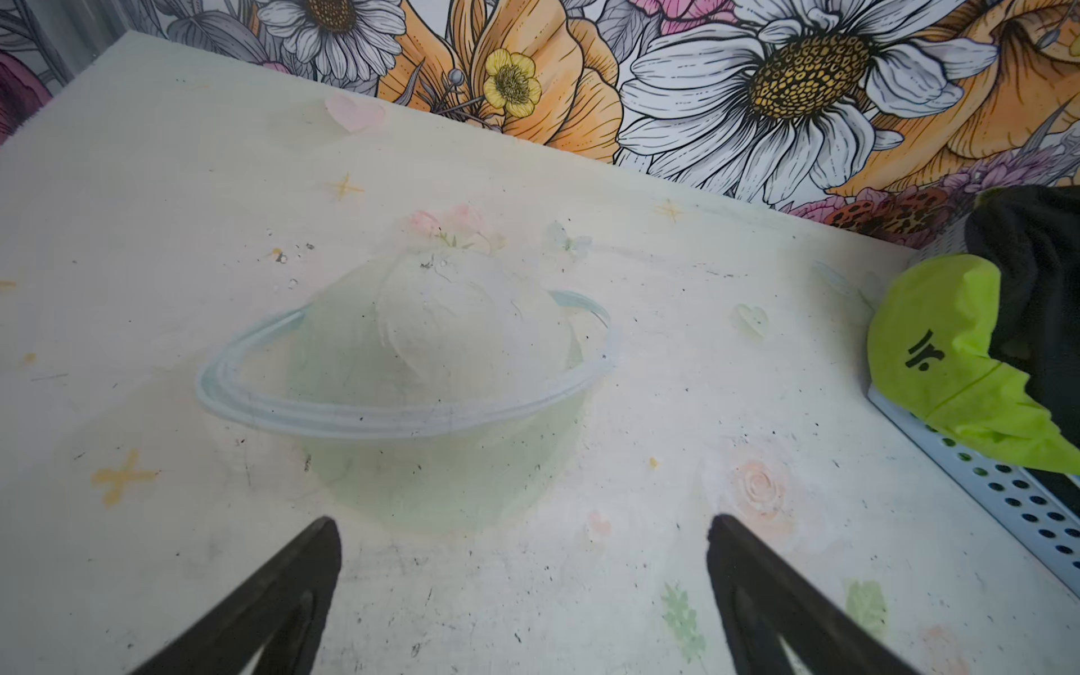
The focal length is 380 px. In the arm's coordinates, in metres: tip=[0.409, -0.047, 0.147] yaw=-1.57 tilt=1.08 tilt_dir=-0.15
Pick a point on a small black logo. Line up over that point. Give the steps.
Small black logo: pixel (924, 345)
Where the gripper would land: (456, 573)
Offset right in the image ≈ 0.365 m
Offset up in the image ≈ 0.149 m
Image right, in the arm's axes = (cos(yaw), sin(yaw)) = (cos(-1.57), sin(-1.57)) = (0.001, -1.000)
Image up, in the arm's axes = (-sin(yaw), cos(yaw)) = (1.000, 0.001)
Move = offset right × image right + offset up × image up = 0.365 × (0.001, -1.000) + 0.149 × (1.000, 0.001) = (0.149, -0.365) m
Goal = tip + move = (0.409, -0.047) + (0.149, -0.365) = (0.558, -0.412) m
Length of the move = √(0.149² + (-0.365)²) = 0.394 m
Lined up already (within 0.02 m)? 0.394 ≥ 0.02, so no
